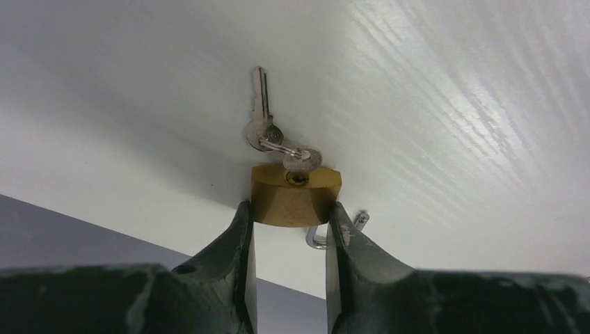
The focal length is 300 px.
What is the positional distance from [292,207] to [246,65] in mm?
58

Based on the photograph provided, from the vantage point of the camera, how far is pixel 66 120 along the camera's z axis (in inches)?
4.39

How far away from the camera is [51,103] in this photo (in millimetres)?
106

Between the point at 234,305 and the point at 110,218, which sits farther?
the point at 110,218

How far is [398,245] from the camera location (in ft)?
0.623

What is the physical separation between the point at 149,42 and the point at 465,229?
7.20 inches

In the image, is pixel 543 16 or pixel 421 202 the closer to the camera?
pixel 543 16

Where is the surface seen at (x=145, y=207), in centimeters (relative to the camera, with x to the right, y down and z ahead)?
(-7.9, 2.0, 15.4)

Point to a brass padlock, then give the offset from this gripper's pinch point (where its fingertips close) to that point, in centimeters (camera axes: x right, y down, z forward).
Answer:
[295, 198], offset (0.0, -0.6, -2.9)

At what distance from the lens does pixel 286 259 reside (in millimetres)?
197

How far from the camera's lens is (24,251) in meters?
0.164

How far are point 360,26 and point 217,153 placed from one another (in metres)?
0.074

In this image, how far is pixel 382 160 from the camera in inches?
5.13

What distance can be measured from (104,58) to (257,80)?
0.048 metres

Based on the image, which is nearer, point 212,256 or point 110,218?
point 212,256

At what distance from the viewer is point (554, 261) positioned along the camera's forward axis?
21.1cm

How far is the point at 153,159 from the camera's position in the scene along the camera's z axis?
0.421 feet

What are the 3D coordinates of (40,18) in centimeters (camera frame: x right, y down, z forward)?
(-7.4, -4.3, 8.5)
